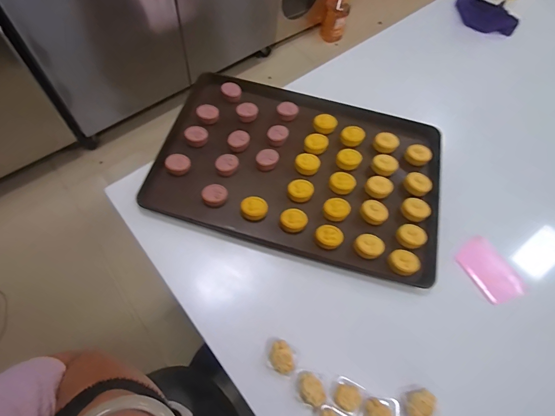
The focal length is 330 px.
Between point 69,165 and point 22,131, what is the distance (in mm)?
324

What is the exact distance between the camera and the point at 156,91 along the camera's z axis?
5.700 ft

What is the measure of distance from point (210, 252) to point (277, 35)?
184.1 cm

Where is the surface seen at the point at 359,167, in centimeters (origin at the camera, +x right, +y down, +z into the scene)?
(18.6, -9.4, 76.8)

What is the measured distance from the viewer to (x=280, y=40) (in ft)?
6.939

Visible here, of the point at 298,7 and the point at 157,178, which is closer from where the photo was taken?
the point at 157,178

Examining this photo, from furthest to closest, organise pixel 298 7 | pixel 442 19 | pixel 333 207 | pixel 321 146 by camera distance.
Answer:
1. pixel 298 7
2. pixel 442 19
3. pixel 321 146
4. pixel 333 207

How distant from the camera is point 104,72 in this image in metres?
1.669

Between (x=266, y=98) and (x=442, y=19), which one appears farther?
(x=442, y=19)

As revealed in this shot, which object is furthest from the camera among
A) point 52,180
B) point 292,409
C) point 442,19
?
point 52,180

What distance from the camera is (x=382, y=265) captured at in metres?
0.667

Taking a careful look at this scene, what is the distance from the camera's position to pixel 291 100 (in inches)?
31.90

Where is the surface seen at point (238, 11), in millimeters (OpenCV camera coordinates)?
(-228, -1142, 1887)

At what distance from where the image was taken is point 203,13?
179.7cm

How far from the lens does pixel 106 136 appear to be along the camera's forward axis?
173.9cm

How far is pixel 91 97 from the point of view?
169.5cm

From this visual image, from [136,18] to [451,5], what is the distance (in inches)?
52.72

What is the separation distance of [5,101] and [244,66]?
1.228m

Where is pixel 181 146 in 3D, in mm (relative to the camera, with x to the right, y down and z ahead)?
(-220, -140, 735)

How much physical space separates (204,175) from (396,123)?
1.582ft

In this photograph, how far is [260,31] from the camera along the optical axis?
1.998m

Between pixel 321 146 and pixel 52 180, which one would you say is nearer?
pixel 321 146

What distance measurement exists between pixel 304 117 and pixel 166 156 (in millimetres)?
337
